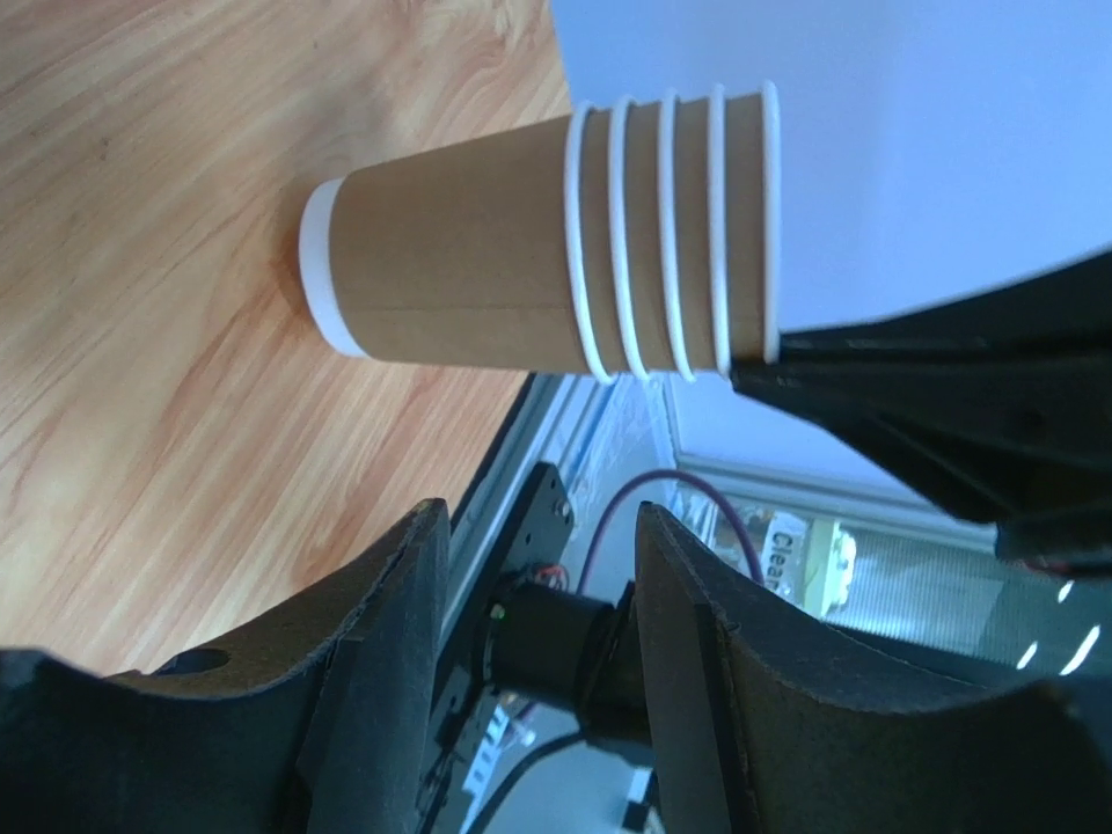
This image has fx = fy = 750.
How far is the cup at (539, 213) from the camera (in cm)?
21.3
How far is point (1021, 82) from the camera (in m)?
0.400
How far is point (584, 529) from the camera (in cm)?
54.6
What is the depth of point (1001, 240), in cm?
47.2
